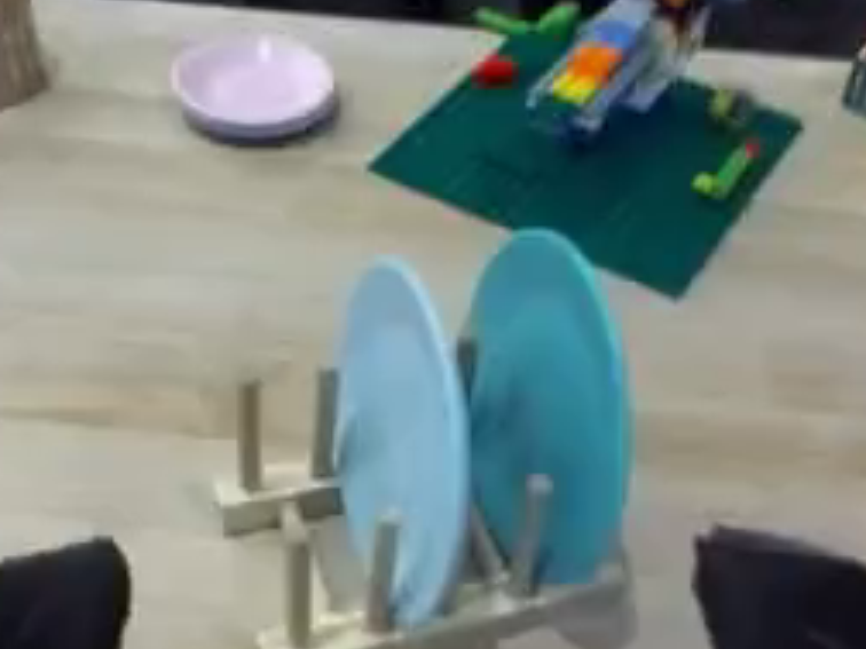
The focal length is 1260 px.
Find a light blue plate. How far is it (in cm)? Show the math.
Pixel: (551, 400)
Edges: (546, 231), (555, 581)
Size in pixels = √((555 - 546)² + (581 - 231)²) = 350 px
Actual size ≈ 11.0 cm
Distance = focal length × actual size / size in pixels = 1260 × 11.0 / 350 = 39.6 cm
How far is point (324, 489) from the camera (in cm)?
44.5
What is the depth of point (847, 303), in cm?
54.9
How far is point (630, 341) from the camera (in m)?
0.53
